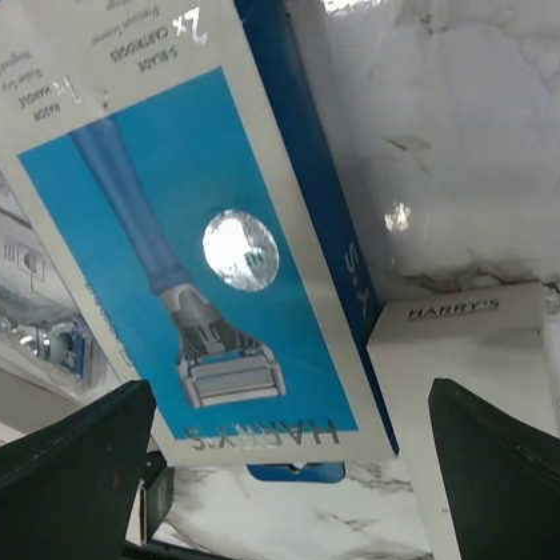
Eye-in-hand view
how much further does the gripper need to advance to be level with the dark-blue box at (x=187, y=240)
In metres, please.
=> The dark-blue box at (x=187, y=240): 0.06m.
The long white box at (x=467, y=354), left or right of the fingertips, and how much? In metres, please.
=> It comes to 0.06m to the right.
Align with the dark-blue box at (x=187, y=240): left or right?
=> Easy: left.
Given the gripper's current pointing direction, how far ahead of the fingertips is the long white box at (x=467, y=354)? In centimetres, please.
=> The long white box at (x=467, y=354): 2cm.
